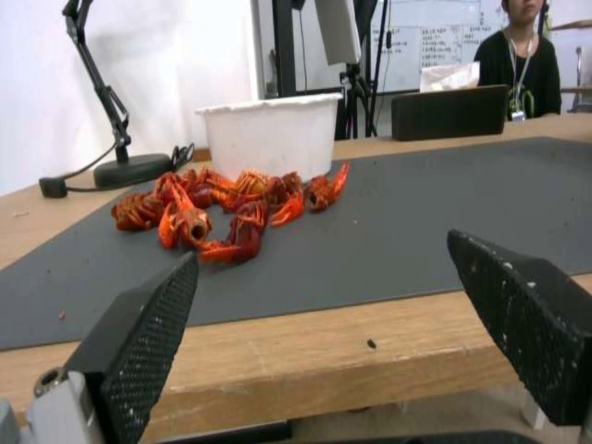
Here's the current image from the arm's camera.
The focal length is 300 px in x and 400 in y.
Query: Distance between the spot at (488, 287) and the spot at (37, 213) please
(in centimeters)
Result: 56.2
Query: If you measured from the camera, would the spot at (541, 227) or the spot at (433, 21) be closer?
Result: spot at (541, 227)
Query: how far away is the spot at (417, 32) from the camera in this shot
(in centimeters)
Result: 238.4
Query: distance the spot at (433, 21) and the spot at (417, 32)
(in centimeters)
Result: 13.9
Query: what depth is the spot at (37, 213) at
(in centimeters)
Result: 44.2
